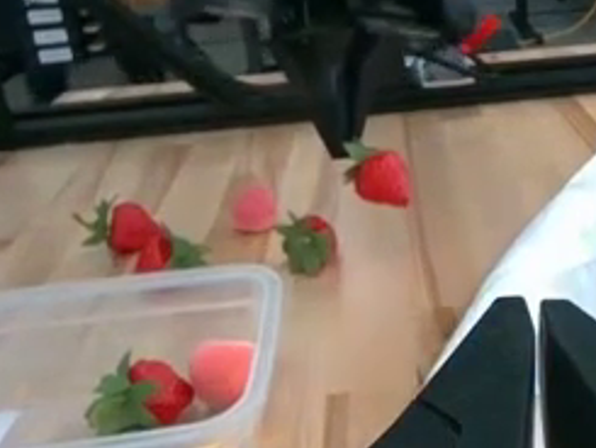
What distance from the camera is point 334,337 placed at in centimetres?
42.6

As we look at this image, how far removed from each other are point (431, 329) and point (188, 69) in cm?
45.2

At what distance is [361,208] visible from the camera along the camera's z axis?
1.868 ft

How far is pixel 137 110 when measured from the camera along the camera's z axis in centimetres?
81.0

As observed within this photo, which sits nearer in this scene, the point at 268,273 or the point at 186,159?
the point at 268,273

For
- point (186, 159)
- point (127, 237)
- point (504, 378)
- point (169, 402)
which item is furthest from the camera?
point (186, 159)

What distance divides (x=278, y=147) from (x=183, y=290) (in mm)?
329

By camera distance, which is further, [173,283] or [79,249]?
[79,249]

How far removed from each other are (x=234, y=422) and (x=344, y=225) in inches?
10.54

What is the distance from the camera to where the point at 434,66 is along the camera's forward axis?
76.6 centimetres

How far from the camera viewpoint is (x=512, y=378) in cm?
7.7

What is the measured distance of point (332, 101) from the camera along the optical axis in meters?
0.442

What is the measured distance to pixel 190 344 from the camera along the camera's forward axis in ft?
1.298

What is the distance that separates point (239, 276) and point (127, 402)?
7.3 cm

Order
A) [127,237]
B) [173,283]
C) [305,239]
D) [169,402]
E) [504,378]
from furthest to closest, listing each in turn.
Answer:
[127,237] > [305,239] > [173,283] > [169,402] > [504,378]

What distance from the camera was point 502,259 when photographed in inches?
18.38

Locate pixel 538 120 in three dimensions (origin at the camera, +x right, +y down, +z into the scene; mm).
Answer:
(213, -92, 679)

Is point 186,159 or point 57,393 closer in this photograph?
point 57,393

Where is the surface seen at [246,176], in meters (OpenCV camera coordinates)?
(-0.037, -0.038, 0.657)

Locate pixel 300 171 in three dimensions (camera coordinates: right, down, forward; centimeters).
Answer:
(0.4, -4.2, 65.1)

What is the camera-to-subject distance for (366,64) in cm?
44.0

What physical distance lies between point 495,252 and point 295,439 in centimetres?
18.5

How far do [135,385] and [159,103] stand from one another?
19.75 inches
